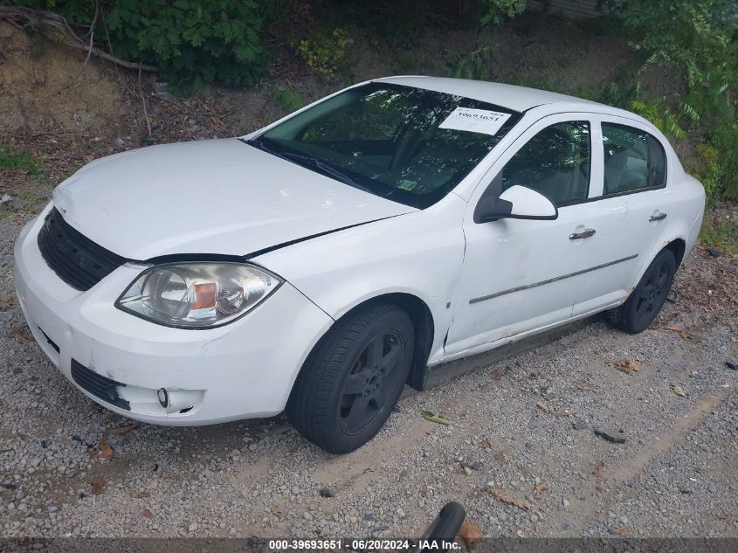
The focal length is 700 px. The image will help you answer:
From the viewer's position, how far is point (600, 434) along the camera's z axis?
3.94m

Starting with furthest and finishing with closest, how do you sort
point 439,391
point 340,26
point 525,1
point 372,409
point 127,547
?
point 340,26
point 525,1
point 439,391
point 372,409
point 127,547

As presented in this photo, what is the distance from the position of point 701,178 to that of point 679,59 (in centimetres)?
149

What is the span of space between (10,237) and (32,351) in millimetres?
1751

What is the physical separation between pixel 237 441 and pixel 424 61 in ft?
22.9

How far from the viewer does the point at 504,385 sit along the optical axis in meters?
4.28

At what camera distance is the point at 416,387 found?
367 cm

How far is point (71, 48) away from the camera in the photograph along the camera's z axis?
7.30 metres

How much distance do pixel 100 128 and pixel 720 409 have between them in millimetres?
6238

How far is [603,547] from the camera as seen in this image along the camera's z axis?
123 inches

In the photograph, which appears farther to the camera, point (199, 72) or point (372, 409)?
point (199, 72)

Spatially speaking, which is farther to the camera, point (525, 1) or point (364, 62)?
point (364, 62)

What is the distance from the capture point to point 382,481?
3.26 metres

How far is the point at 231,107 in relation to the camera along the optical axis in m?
7.87

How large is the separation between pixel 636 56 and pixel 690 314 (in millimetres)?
5045

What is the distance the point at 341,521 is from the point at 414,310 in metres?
1.03

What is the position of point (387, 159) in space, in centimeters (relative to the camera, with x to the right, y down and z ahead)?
(10, -63, 378)

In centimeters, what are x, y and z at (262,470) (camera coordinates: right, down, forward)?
(-49, 89, 320)

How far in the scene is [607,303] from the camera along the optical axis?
4727 millimetres

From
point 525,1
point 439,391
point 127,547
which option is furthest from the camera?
point 525,1

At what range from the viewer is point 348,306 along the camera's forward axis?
2965 mm

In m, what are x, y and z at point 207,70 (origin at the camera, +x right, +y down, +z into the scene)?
(-1.76, -2.24, 7.61)
